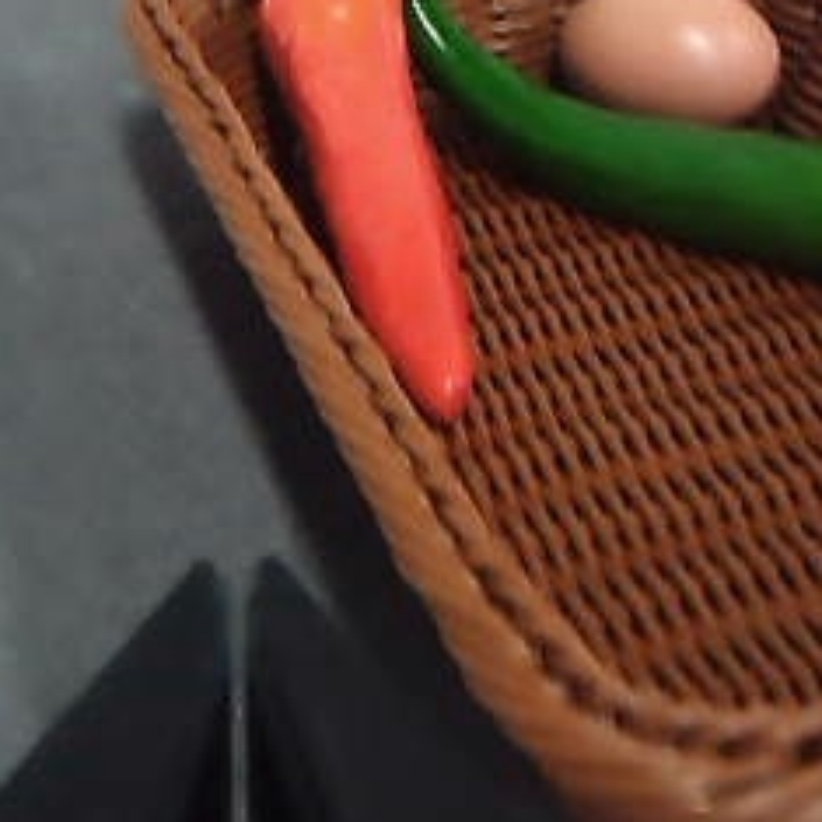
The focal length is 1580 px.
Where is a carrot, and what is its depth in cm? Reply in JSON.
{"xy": [372, 159], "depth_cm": 36.8}
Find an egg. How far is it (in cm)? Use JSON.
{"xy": [673, 47], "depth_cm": 42.1}
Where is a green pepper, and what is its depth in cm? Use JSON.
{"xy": [687, 176], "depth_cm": 38.2}
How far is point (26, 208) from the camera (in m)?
0.45
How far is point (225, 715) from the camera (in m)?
0.11
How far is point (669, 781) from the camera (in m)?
0.20
